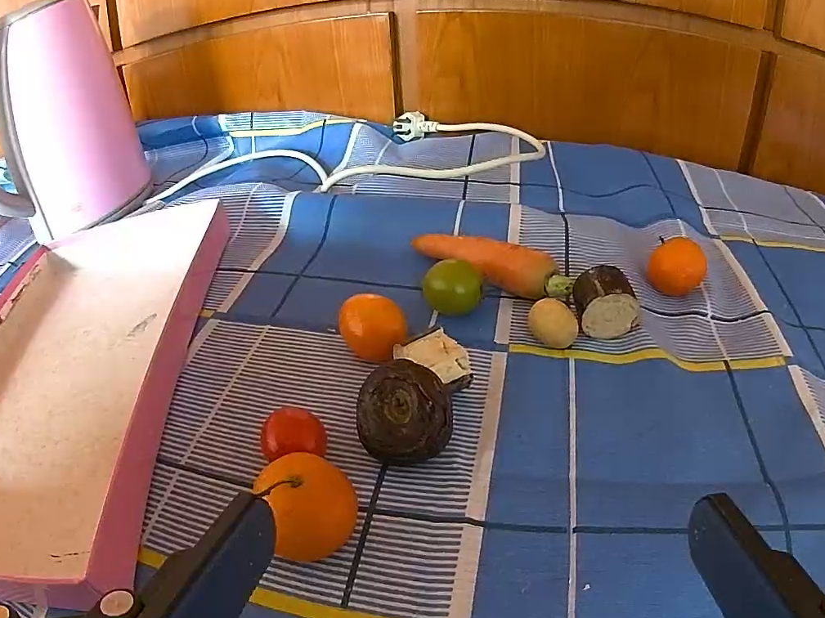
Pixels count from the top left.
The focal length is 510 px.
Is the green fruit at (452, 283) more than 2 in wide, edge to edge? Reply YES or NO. NO.
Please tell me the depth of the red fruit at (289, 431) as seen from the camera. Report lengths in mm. 195 mm.
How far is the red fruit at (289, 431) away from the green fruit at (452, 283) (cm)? 12.7 cm.
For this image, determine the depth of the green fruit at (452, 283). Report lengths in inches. 11.0 in.
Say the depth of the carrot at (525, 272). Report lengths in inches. 11.5 in.
